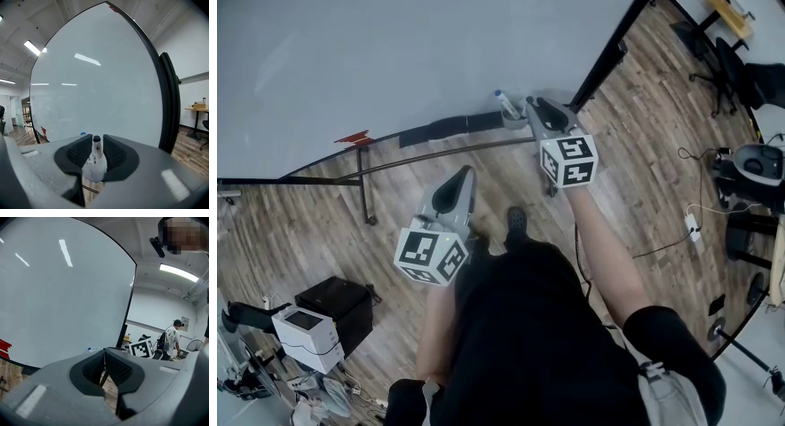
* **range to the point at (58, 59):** 209 millimeters.
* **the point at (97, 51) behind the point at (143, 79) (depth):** 23 millimeters.
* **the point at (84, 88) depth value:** 168 millimeters.
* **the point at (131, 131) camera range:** 141 millimeters.
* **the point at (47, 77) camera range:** 248 millimeters.
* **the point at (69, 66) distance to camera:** 182 millimeters.
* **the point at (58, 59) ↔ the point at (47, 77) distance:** 124 millimeters.
